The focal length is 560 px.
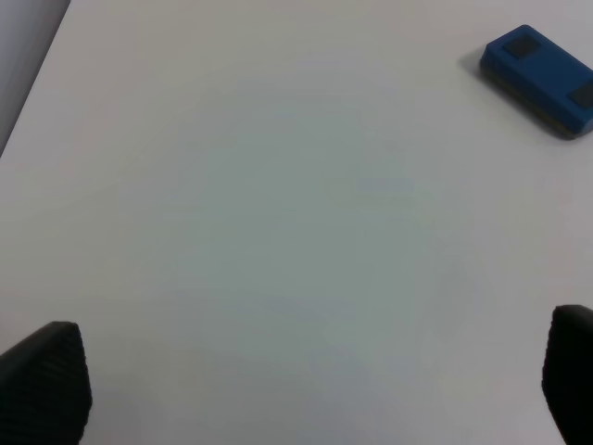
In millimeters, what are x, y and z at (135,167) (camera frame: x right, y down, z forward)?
(-131, -45, 453)

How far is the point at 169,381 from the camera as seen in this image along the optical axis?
0.36 metres

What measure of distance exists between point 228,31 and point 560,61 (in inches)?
11.83

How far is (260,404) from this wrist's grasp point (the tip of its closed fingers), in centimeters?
25.0

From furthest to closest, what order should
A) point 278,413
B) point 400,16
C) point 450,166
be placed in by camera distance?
point 400,16, point 450,166, point 278,413

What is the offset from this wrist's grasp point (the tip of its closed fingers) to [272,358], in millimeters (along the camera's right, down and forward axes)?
(-21, 60, 250)

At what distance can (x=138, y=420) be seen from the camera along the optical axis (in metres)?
0.35

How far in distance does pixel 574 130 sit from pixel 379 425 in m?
0.29

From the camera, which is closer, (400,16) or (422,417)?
(422,417)

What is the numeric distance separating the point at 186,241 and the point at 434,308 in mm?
183

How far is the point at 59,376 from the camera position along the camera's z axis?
0.11m

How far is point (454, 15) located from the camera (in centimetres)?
56.1

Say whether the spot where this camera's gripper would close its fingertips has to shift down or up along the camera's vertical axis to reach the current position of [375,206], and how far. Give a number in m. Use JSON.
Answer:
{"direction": "up", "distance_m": 0.041}

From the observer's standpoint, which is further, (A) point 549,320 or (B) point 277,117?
(B) point 277,117

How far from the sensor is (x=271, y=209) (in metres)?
0.43

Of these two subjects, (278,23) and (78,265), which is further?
(278,23)

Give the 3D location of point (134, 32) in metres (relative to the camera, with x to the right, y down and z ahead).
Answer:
(-0.156, -0.181, 0.542)

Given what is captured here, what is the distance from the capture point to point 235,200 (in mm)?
437

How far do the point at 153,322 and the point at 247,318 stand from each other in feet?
0.21

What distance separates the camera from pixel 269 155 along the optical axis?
461 millimetres

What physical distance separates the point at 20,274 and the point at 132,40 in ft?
0.82

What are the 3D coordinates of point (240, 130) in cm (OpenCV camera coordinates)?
(-5.0, -7.9, 47.6)

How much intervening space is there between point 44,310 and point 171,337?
90mm

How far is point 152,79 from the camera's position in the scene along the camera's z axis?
1.663 feet

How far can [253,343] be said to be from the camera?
0.38m

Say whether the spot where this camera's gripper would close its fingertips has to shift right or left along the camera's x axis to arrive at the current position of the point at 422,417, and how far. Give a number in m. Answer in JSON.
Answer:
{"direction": "right", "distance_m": 0.072}

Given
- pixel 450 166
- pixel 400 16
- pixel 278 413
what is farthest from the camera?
pixel 400 16
